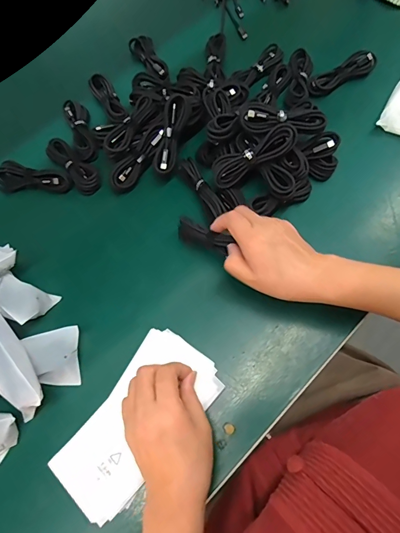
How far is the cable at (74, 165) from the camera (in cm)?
49.1
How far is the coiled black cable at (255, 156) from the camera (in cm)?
43.1
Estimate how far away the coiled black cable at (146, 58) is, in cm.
56.3
